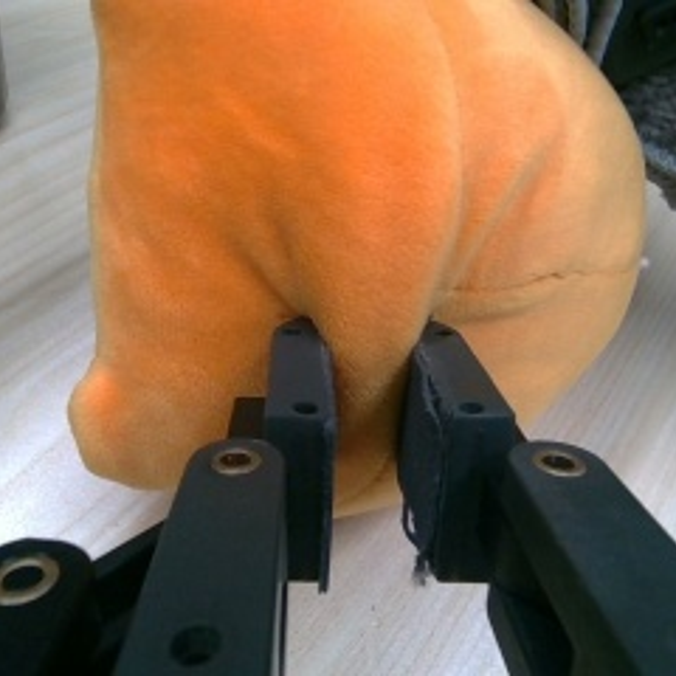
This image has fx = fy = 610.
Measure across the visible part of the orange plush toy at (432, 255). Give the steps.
True size ≈ 9.8 cm
Edges: (95, 236), (635, 267)
Size in the image = √((635 − 95)² + (267 − 236)²) = 541 px
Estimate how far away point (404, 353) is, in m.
0.093
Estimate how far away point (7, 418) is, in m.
0.164
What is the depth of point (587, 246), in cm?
10.1
